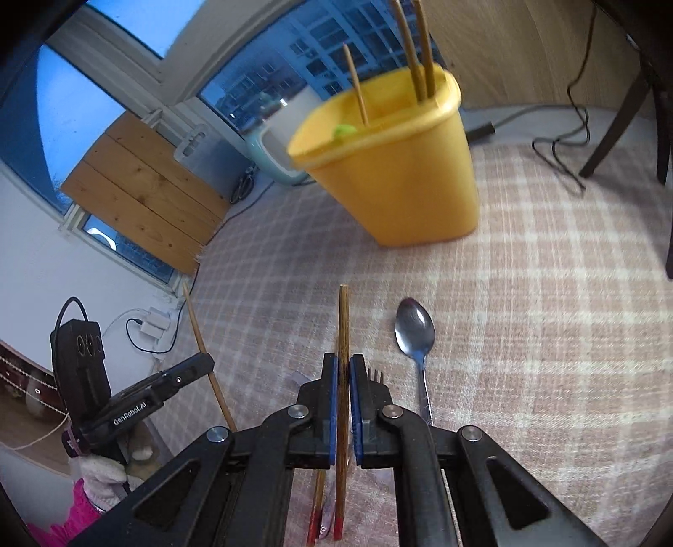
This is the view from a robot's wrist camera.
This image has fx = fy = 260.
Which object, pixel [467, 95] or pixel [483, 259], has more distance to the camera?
pixel [467, 95]

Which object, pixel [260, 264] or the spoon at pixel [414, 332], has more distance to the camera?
pixel [260, 264]

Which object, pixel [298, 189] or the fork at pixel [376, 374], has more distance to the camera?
pixel [298, 189]

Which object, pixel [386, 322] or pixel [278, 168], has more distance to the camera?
pixel [278, 168]

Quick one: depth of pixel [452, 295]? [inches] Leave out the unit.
8.3

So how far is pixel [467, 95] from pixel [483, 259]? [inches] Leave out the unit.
12.2

